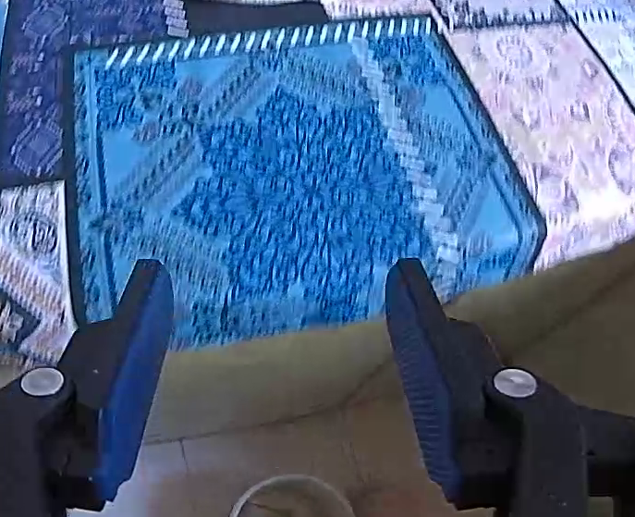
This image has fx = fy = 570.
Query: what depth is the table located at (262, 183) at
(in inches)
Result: 12.0
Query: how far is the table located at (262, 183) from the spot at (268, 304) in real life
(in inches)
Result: 2.6
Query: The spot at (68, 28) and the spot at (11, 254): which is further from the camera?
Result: spot at (68, 28)
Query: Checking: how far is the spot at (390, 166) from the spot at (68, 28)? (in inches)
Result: 9.1
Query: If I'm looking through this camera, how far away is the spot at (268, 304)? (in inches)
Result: 11.2
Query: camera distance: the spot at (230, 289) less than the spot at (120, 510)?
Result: yes
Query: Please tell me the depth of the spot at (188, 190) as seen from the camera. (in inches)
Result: 11.6
